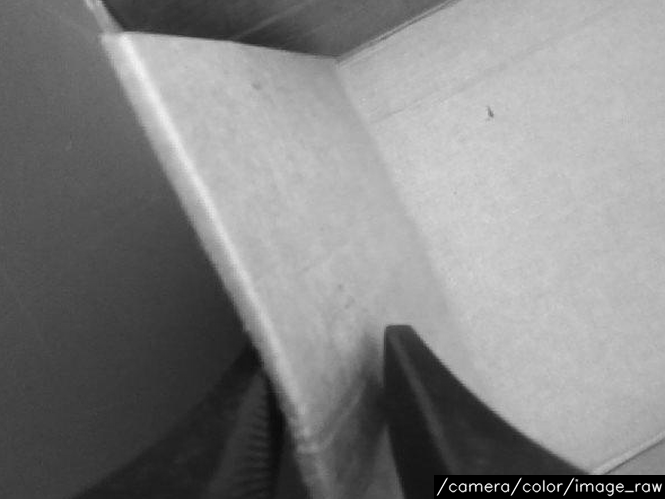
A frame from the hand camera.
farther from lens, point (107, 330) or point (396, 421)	Point (107, 330).
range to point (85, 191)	0.188 meters.
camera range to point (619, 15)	0.185 meters.
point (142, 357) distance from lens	0.194 meters.
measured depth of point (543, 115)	0.186 meters.
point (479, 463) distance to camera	0.070 meters.
